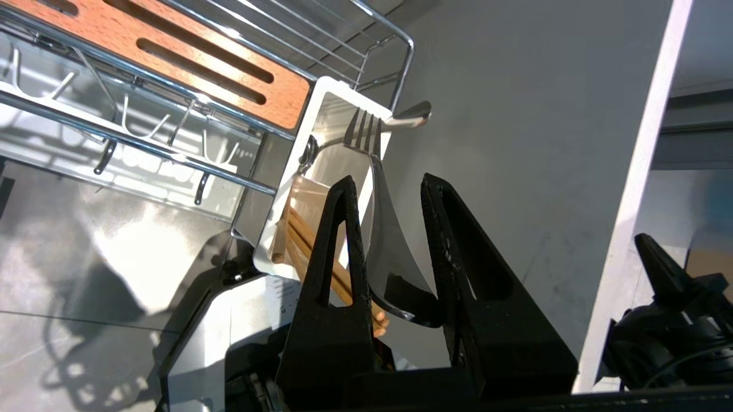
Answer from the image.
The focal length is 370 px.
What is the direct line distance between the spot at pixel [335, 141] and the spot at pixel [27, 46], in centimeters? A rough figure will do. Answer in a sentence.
The direct distance between the spot at pixel [335, 141] and the spot at pixel [27, 46] works out to 47cm.

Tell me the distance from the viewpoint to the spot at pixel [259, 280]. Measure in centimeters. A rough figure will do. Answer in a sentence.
The distance between the lens and the spot at pixel [259, 280] is 62cm.

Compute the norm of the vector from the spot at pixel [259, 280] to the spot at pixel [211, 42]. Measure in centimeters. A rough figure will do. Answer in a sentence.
The spot at pixel [259, 280] and the spot at pixel [211, 42] are 44cm apart.

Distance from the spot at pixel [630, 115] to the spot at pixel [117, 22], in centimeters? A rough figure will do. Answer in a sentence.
The Euclidean distance from the spot at pixel [117, 22] to the spot at pixel [630, 115] measures 30cm.

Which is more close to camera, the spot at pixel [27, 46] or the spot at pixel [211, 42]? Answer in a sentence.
Looking at the spot at pixel [27, 46] and the spot at pixel [211, 42], what sits nearer the lens is the spot at pixel [211, 42].

